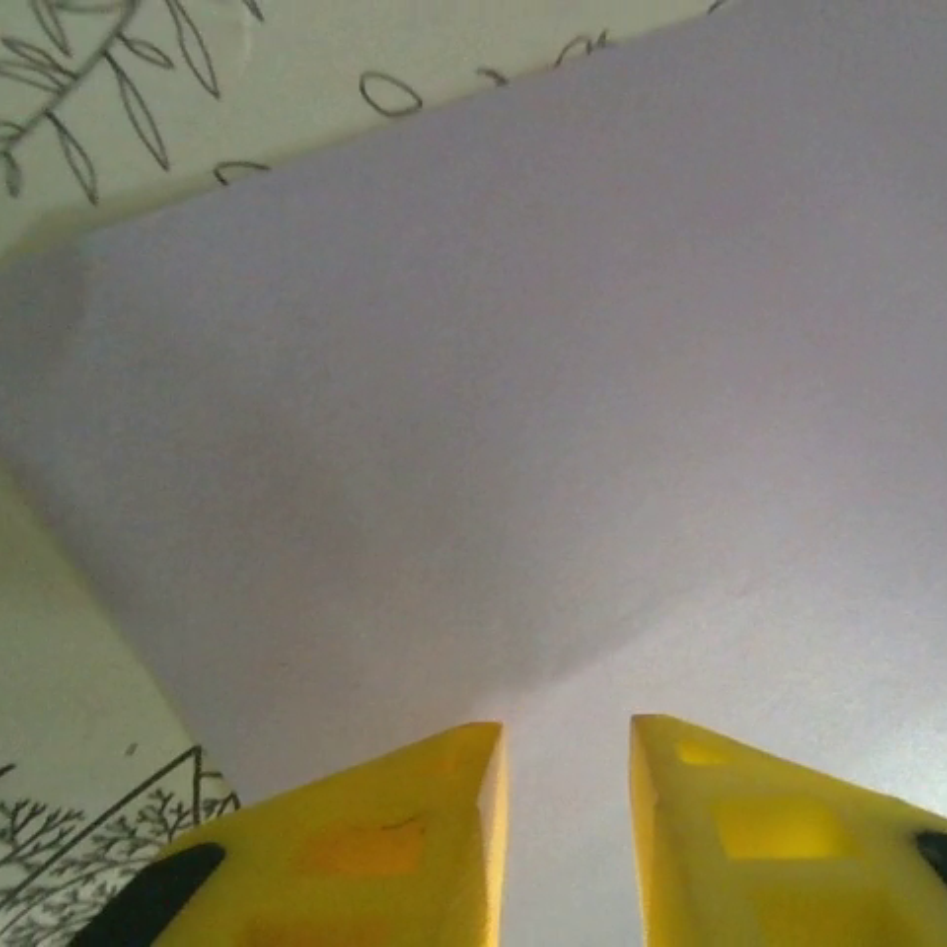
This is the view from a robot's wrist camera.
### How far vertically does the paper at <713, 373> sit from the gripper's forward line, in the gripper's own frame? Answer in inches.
up 1.6

